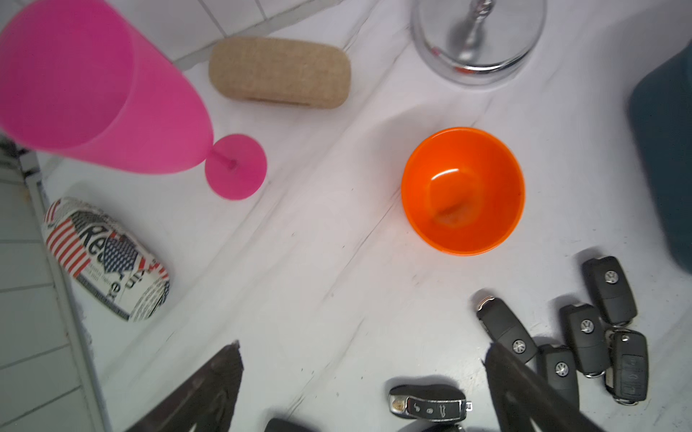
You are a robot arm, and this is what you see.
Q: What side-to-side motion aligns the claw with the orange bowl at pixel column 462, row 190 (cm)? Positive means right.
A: 11.6
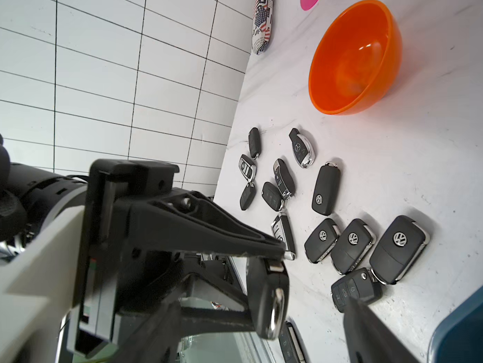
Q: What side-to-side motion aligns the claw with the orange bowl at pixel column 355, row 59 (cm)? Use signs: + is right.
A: 11.8
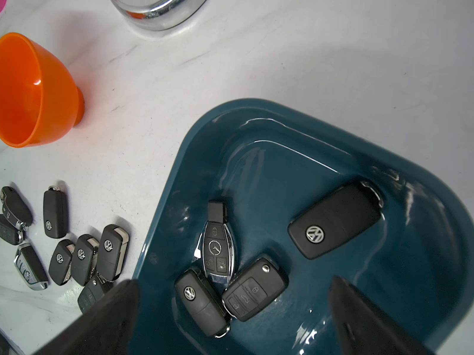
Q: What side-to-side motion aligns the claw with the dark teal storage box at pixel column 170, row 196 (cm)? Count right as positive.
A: -4.5
